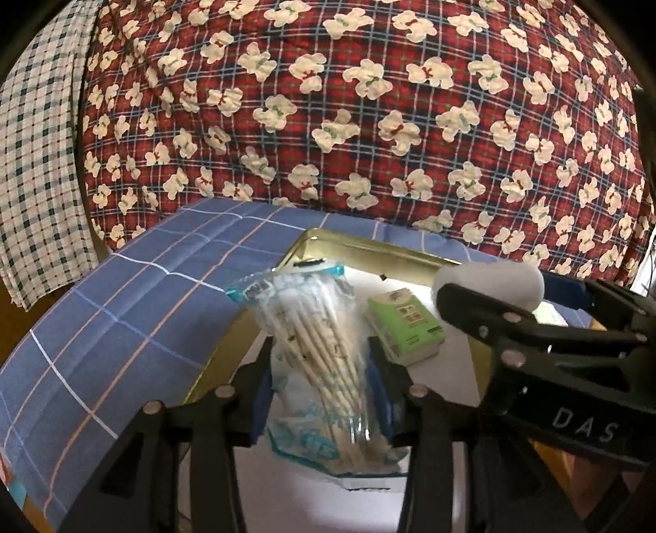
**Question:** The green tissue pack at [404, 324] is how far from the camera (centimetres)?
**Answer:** Depth: 19.3 cm.

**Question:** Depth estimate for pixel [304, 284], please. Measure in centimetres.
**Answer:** Depth: 11.0 cm.

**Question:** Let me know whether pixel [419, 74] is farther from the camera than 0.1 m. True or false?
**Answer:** true

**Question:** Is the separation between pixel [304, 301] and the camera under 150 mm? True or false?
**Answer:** true

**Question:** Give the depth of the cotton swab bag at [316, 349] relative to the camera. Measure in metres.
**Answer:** The cotton swab bag at [316, 349] sits about 0.093 m away.

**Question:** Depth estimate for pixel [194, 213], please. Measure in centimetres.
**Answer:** 41.3 cm from the camera.

